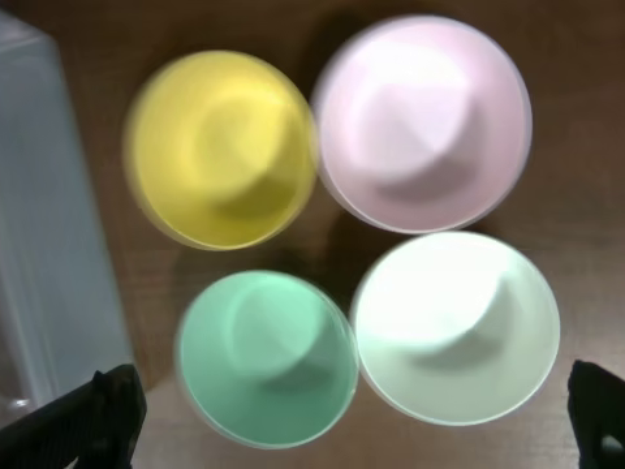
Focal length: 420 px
Question: Horizontally in the image, which side of the gripper is the teal cup at (267, 362) on? Format: JSON
Answer: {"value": "left"}

Question: On screen, must the teal cup at (267, 362) move down or up to reach the pink cup at (421, 102)? Format: JSON
Answer: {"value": "up"}

Question: Moving the pink cup at (421, 102) horizontally to reach the teal cup at (267, 362): right or left? Format: JSON
Answer: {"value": "left"}

